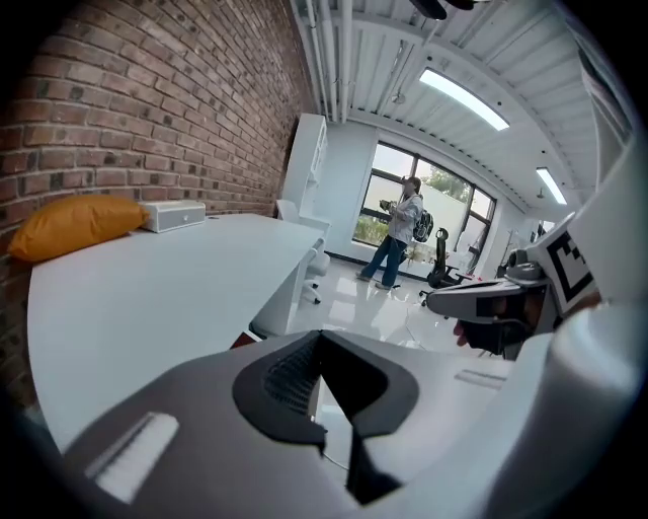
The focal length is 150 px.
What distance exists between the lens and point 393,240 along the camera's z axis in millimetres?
2073

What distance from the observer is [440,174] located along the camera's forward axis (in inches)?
106.00

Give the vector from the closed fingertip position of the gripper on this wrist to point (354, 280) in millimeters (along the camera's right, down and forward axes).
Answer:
(532, 296, 2194)

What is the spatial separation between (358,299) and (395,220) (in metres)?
1.226

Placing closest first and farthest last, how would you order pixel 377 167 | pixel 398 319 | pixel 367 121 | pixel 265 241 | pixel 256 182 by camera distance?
pixel 265 241 → pixel 256 182 → pixel 398 319 → pixel 367 121 → pixel 377 167

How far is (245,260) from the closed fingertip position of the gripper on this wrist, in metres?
0.304

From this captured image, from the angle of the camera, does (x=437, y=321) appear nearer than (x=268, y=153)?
No

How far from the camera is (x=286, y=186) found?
5.134 feet

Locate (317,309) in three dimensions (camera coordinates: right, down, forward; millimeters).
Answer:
(-24, 506, 1436)

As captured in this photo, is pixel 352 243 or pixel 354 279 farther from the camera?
pixel 352 243

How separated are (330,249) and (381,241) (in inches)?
45.82

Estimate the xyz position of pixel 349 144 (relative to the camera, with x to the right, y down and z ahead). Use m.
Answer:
(0.568, -2.148, 2.476)

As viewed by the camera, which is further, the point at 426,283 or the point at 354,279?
the point at 426,283

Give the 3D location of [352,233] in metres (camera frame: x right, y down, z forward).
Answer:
(0.662, -0.483, 2.999)

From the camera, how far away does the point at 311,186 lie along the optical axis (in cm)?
221.6

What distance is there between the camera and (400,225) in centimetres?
197.6

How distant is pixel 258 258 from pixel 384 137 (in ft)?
11.553

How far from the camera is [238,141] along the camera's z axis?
73.8 centimetres

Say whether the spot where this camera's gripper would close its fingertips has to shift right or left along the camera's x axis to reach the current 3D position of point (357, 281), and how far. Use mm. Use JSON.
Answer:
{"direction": "right", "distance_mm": 576}

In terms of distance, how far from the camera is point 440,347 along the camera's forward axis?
1214mm

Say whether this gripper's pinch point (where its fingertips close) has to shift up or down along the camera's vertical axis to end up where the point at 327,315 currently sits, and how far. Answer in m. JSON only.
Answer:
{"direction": "down", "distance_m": 0.495}

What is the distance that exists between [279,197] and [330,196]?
4.381ft

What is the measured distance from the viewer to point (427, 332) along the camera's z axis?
1.407 metres

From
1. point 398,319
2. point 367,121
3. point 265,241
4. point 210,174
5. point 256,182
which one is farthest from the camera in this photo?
point 367,121

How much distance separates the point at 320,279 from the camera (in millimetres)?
2049

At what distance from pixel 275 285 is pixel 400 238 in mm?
2135

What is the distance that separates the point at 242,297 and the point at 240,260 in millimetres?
149
